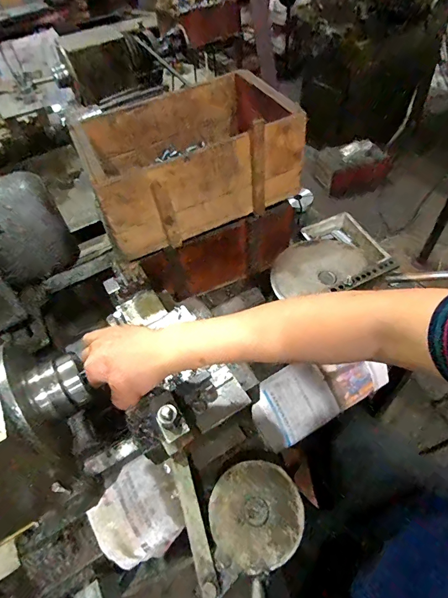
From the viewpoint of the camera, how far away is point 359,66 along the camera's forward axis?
7.045ft

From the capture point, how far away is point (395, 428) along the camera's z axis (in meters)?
0.65

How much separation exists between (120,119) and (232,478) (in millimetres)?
648

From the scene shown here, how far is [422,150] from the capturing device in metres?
2.27

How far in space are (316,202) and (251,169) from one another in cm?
181.6

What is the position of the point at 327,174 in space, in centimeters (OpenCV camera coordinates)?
(64.7, -77.4, 222.7)

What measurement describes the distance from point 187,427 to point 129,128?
58.7 cm

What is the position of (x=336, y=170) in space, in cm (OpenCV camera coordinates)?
(69.2, -79.5, 220.8)

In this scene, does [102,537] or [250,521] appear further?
[102,537]

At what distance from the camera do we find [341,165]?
2.19 metres

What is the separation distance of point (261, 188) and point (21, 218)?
413 millimetres

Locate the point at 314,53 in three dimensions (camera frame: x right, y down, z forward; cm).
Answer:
(60.4, -162.8, 237.0)

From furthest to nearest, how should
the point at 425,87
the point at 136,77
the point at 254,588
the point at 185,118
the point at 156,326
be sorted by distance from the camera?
1. the point at 425,87
2. the point at 136,77
3. the point at 185,118
4. the point at 156,326
5. the point at 254,588

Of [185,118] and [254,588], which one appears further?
[185,118]

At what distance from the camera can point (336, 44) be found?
220.0cm

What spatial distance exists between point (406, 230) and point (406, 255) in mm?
380

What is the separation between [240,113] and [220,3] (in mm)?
1710

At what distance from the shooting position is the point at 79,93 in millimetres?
1147

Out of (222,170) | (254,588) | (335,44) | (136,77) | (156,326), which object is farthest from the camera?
(335,44)

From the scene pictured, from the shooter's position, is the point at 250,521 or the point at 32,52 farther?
the point at 32,52

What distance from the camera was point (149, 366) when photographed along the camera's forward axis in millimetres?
361

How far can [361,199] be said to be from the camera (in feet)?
7.42

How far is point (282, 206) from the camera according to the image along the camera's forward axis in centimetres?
71.6
